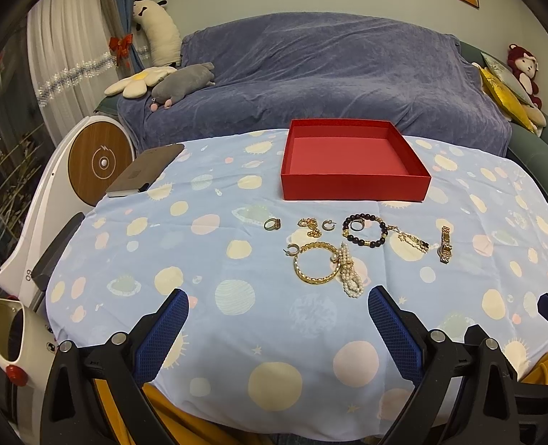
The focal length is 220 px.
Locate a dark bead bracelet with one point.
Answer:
(371, 243)

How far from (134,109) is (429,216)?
141.5 centimetres

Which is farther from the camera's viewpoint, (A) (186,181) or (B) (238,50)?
(B) (238,50)

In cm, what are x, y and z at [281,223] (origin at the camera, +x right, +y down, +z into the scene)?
(1.1, 0.2, 32.1)

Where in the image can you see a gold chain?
(413, 240)

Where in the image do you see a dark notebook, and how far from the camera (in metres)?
(148, 168), 0.491 metres

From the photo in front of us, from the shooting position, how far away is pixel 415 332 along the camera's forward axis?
6.6 centimetres

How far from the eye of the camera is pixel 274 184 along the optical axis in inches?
15.37

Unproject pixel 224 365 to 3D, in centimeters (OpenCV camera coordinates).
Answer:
(-5.2, 14.6, 19.1)

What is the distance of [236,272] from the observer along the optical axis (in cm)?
27.2

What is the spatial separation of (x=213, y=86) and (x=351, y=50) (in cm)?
86.0

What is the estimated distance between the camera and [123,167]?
1004 millimetres

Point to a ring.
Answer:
[271, 224]

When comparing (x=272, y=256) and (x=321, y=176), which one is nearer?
(x=272, y=256)

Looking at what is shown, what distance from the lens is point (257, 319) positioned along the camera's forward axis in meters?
0.23

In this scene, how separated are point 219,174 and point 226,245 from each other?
19.2cm

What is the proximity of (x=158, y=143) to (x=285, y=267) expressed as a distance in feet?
3.73

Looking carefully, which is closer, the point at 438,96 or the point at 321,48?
the point at 438,96

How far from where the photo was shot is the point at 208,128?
3.240ft

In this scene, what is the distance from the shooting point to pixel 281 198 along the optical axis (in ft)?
1.18

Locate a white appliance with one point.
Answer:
(45, 210)

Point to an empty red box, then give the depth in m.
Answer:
(356, 184), 0.314 m

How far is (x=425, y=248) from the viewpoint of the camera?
0.832 feet
